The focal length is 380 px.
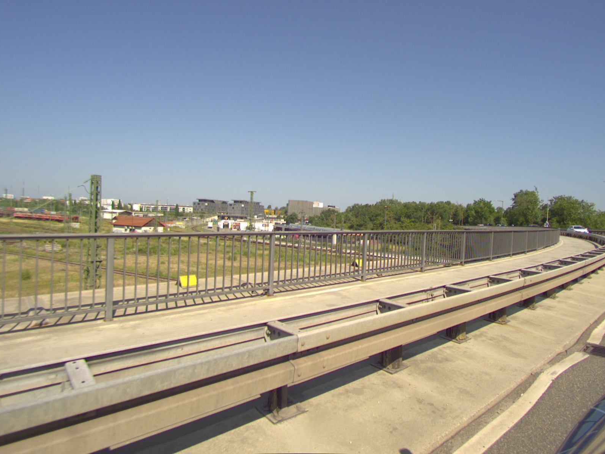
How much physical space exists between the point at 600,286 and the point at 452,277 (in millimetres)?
3403

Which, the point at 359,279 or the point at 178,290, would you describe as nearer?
the point at 359,279

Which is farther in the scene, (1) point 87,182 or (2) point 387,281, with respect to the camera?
(1) point 87,182

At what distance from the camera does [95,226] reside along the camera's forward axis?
66.0 feet

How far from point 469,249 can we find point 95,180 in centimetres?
1827

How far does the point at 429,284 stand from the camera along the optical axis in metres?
7.54

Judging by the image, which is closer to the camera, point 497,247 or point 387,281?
point 387,281

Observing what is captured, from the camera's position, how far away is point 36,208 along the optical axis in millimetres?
17423

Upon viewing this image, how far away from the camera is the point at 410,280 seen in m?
7.83

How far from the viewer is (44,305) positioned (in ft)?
118

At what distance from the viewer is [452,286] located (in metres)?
7.55

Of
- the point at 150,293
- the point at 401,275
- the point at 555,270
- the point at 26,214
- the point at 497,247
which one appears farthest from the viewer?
the point at 150,293

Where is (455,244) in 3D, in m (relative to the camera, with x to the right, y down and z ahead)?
(4.25, 0.47, 10.41)

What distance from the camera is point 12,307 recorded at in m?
34.5

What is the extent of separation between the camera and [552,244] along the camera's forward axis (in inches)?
825

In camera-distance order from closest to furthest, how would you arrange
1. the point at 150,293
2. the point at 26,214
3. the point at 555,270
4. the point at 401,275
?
the point at 555,270
the point at 401,275
the point at 26,214
the point at 150,293

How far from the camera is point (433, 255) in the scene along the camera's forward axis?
373 inches

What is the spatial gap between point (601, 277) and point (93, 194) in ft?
70.4

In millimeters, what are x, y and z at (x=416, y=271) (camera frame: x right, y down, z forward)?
(2785, 1043, 9164)

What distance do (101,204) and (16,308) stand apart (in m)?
22.3

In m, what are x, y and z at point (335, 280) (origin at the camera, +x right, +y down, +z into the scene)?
(0.67, 1.02, 7.45)

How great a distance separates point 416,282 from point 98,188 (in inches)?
714

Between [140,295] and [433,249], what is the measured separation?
3857 centimetres
